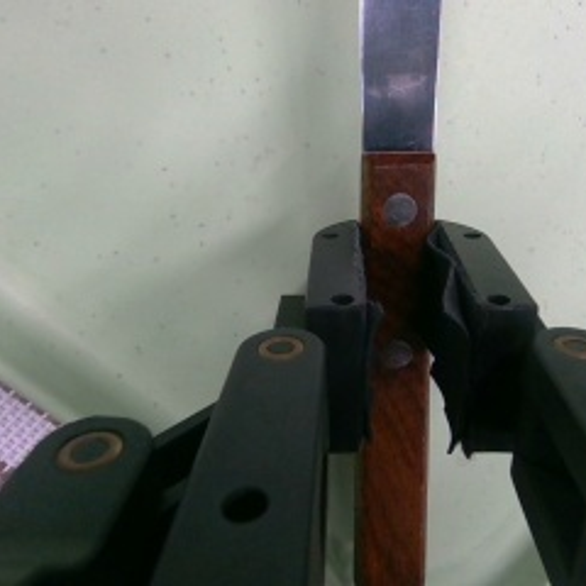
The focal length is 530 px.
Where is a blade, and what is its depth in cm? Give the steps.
Location: (391, 130)
Edge pixels: (362, 75), (435, 75)
Size in the image = 435 − 362 = 73 px
True size ≈ 1.2 cm
Depth = focal length × true size ÷ size in the image = 530 × 1.2 ÷ 73 = 8.7 cm
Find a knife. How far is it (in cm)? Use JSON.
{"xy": [389, 255], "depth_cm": 9.4}
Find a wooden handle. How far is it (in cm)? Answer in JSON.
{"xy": [396, 218], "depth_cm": 9.3}
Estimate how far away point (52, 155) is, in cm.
9.5
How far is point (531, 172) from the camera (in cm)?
13.1
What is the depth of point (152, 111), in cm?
10.0
